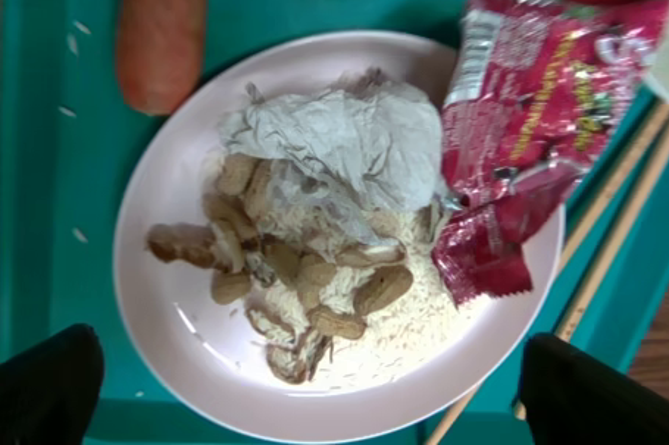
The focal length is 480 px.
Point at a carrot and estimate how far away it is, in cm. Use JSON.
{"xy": [159, 40], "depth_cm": 15.3}
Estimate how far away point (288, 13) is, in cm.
18.0
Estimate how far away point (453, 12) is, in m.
0.190
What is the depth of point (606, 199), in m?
0.221
